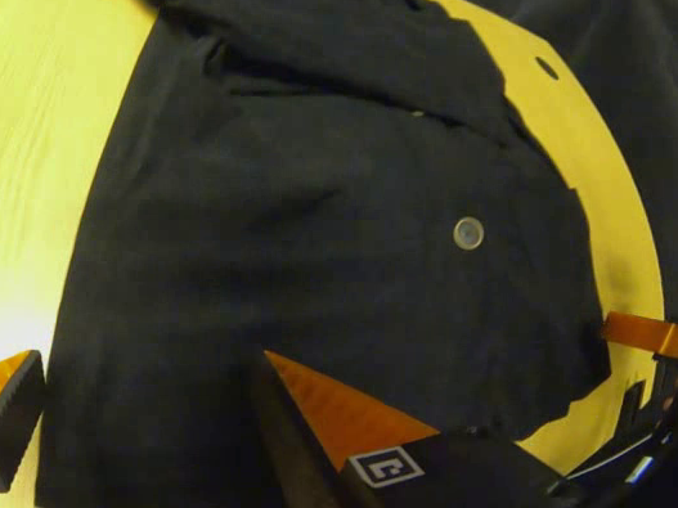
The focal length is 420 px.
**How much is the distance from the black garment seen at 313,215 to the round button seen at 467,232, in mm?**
approx 104 mm

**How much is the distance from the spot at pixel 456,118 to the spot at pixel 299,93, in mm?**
approx 127 mm

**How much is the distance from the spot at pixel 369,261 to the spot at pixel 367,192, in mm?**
approx 44 mm

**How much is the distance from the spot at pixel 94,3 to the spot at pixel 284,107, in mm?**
approx 180 mm

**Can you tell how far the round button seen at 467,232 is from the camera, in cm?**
24.3 cm, roughly.

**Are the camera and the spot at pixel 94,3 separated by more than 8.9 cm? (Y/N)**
Y

